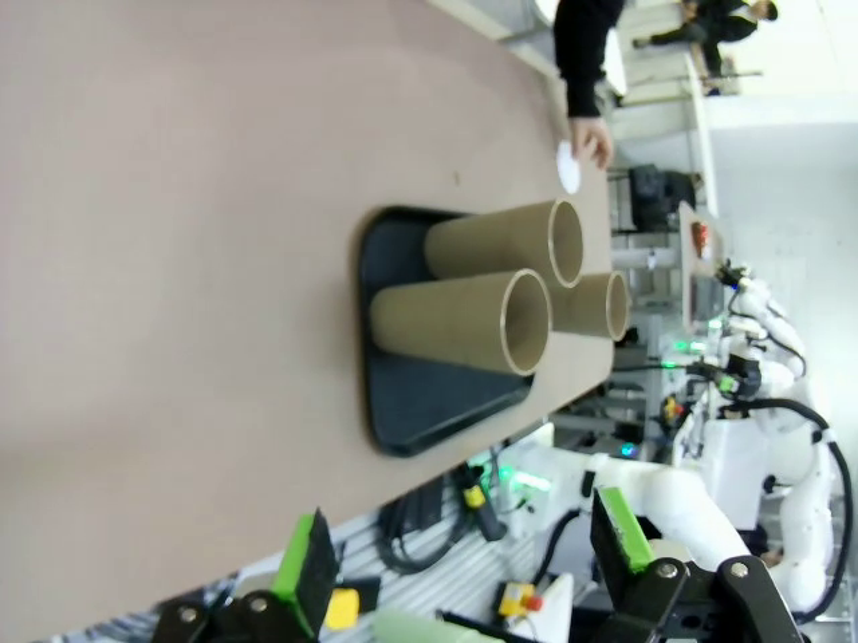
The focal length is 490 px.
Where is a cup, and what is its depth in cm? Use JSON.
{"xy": [487, 322], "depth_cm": 37.0}
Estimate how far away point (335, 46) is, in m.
0.42
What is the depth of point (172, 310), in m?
0.32
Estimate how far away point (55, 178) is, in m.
0.24
